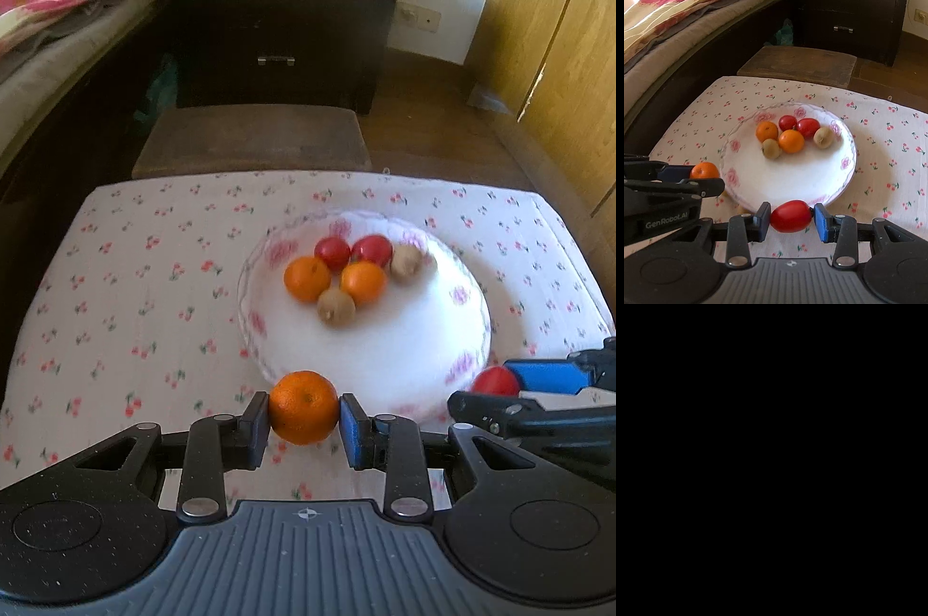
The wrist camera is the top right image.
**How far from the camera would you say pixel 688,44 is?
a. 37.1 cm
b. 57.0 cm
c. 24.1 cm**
a.

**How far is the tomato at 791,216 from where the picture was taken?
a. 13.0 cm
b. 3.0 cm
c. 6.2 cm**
a.

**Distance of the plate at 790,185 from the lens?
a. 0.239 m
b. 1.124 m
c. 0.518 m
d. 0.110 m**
a.

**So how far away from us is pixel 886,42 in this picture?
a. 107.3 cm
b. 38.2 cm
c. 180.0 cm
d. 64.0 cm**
d.

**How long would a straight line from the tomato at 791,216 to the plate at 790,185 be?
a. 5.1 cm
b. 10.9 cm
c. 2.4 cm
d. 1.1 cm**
b.

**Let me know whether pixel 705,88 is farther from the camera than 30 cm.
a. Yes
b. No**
a.

